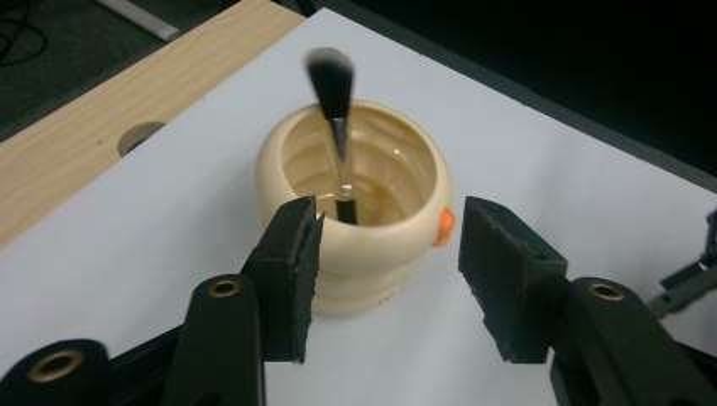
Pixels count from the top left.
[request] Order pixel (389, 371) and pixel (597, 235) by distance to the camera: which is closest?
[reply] pixel (389, 371)
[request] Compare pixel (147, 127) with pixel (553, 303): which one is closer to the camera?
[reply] pixel (553, 303)
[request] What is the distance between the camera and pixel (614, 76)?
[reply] about 101.3 centimetres
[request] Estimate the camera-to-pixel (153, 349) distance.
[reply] about 6.2 centimetres
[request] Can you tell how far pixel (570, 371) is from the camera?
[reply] about 6.7 centimetres
